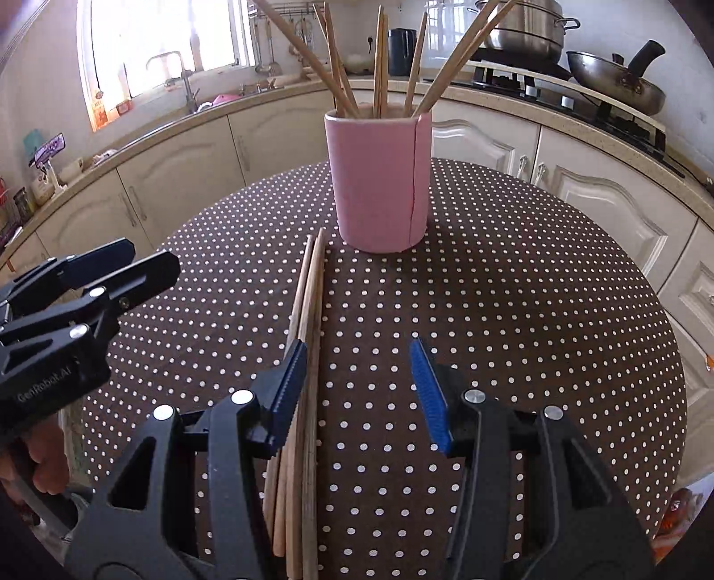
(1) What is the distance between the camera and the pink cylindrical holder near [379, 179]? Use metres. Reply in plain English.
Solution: The estimated depth of the pink cylindrical holder near [379, 179] from the camera is 0.182 meters.
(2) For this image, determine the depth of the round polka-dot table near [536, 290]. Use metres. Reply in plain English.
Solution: From the viewpoint of this photo, the round polka-dot table near [536, 290] is 0.185 meters away.
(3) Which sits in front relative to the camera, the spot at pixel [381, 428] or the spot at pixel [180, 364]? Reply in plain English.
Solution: Looking at the spot at pixel [381, 428] and the spot at pixel [180, 364], what sits nearer the lens is the spot at pixel [381, 428].
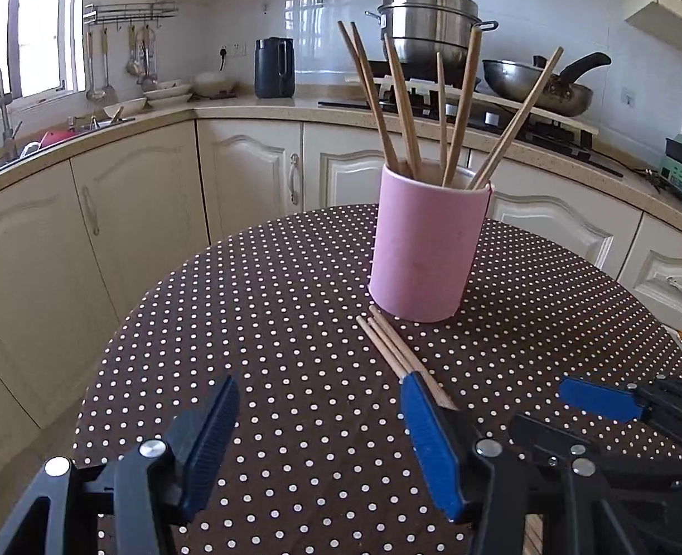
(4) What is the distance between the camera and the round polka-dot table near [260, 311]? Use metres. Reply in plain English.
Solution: The estimated depth of the round polka-dot table near [260, 311] from the camera is 0.264 meters.
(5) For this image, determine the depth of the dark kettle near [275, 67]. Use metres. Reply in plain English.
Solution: From the viewpoint of this photo, the dark kettle near [275, 67] is 0.996 meters away.
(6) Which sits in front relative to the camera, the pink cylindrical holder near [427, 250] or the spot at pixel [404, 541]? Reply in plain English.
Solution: Looking at the pink cylindrical holder near [427, 250] and the spot at pixel [404, 541], what sits nearer the lens is the spot at pixel [404, 541].
